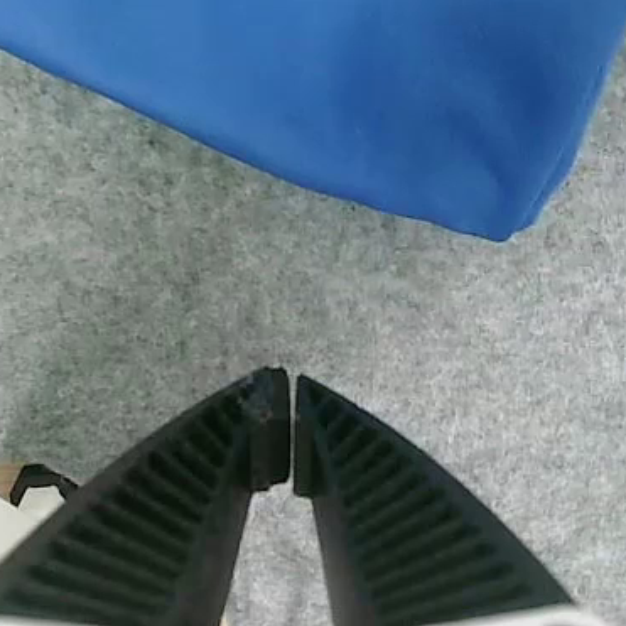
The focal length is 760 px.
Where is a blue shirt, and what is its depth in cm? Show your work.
Pixel: (328, 24)
Endpoints: (10, 52), (615, 52)
Span in pixels = 615 - 10 = 605 px
Physical span ≈ 13.9 cm
Distance = focal length · physical span / span in pixels = 760 · 13.9 / 605 = 17.5 cm
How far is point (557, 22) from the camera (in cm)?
16.7
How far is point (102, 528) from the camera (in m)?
0.092
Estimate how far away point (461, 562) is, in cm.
8.9
